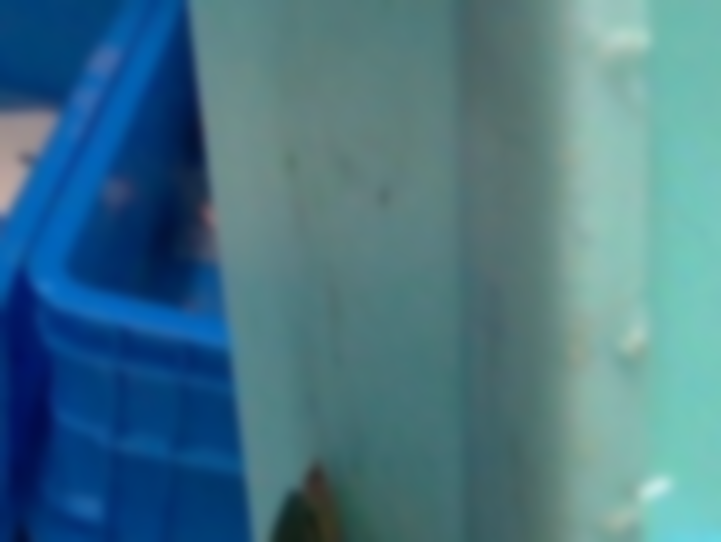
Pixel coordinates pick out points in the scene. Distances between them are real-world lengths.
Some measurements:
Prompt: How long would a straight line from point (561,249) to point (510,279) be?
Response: 4 millimetres

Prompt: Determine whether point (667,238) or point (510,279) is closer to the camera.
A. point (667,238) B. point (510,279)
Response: B

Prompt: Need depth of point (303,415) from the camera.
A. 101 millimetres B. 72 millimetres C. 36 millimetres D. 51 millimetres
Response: A

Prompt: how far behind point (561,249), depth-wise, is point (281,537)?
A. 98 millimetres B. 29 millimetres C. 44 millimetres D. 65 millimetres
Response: B

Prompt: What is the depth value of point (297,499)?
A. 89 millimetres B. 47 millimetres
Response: A

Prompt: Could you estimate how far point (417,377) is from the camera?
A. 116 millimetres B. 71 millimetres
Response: B

